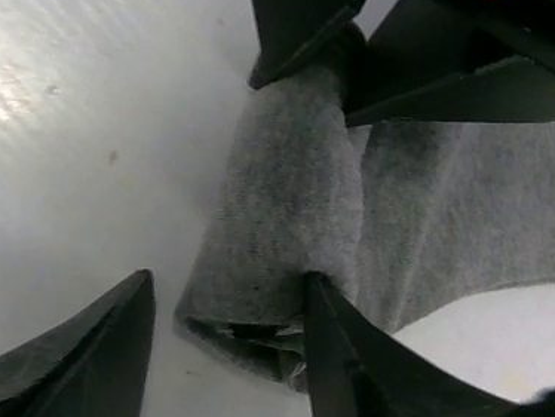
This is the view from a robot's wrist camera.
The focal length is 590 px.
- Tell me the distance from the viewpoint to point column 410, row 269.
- Roughly 17.7cm.
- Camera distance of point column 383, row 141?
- Roughly 17.5cm.
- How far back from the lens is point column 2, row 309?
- Roughly 13.7cm.
